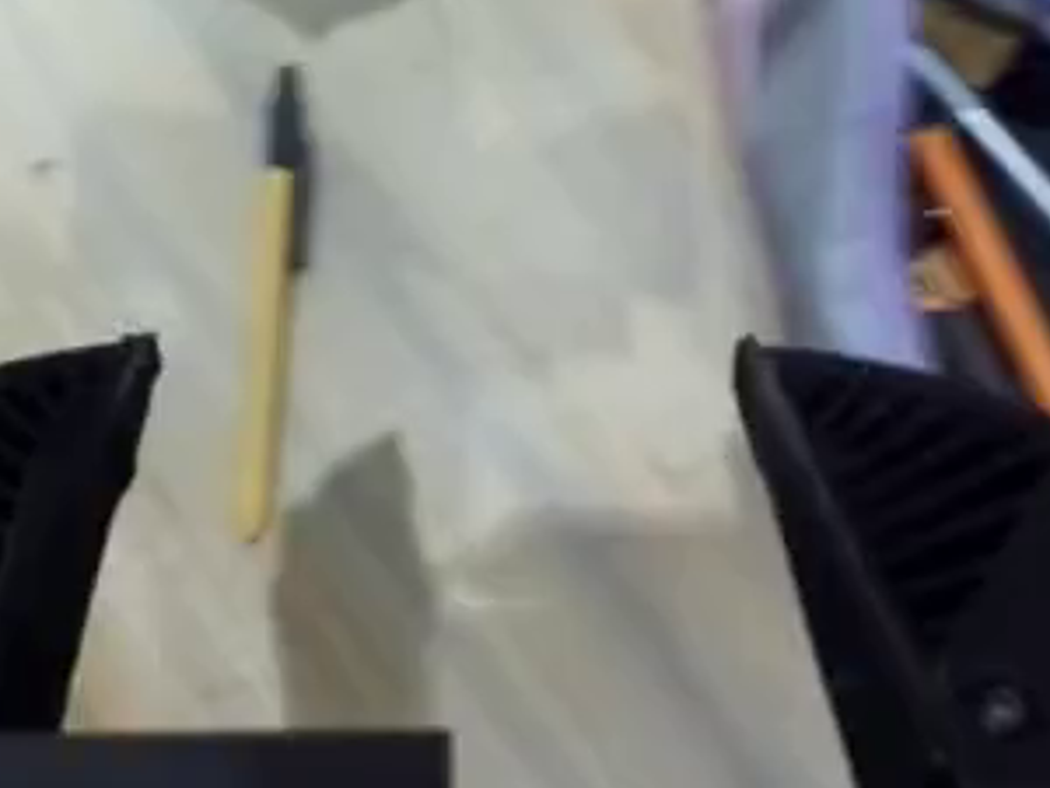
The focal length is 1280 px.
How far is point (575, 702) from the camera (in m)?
0.38
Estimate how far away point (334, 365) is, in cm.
39.9
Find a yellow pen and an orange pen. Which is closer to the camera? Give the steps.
Yellow pen: at (271, 313), depth: about 39.7 cm
Orange pen: at (988, 271), depth: about 34.5 cm
Comparison: 34.5 < 39.7
Closer: orange pen
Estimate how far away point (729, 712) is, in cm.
36.9
